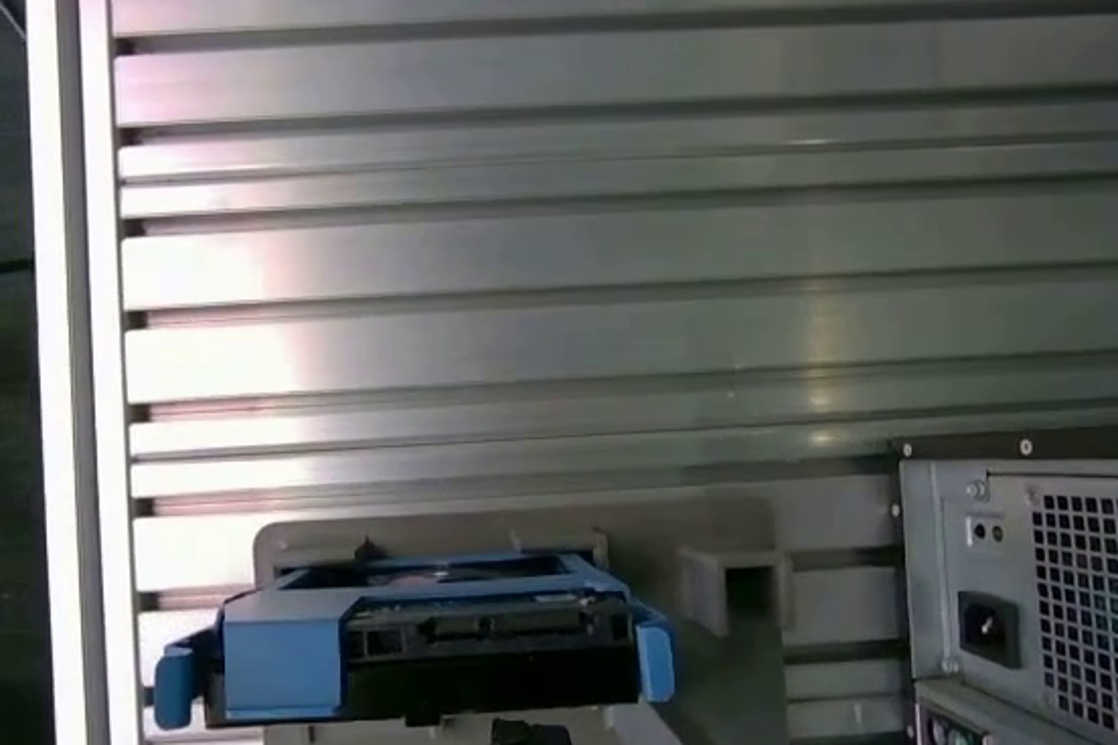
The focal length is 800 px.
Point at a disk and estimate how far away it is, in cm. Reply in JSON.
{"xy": [424, 644], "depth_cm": 18.4}
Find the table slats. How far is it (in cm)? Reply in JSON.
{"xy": [543, 250], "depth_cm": 34.4}
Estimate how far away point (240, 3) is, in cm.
34.3
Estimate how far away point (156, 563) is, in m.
0.336
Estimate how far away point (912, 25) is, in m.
0.351
